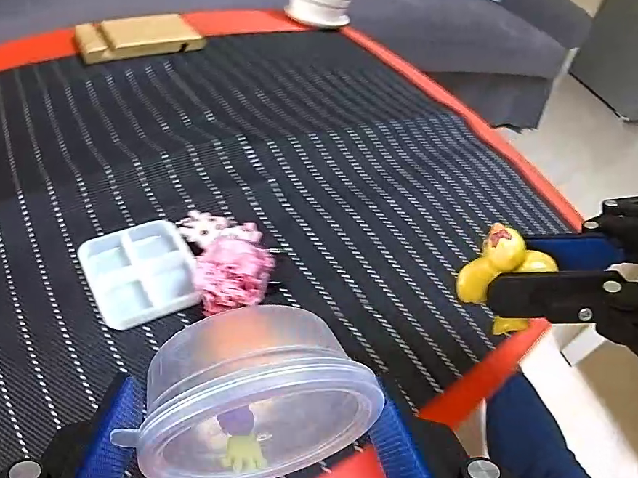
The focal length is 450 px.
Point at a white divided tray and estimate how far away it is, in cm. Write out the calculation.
Location: (138, 271)
Opposite edges: (91, 290), (192, 254)
Apparent size = √((192 - 91)² + (290 - 254)²) = 107 px
Real size ≈ 5.9 cm
Distance from the camera = focal length × real size / apparent size = 450 × 5.9 / 107 = 24.8 cm
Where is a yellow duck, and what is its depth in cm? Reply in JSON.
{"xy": [505, 251], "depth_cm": 14.3}
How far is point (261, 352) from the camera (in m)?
0.087
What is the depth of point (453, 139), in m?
0.411
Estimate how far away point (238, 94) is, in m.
0.384
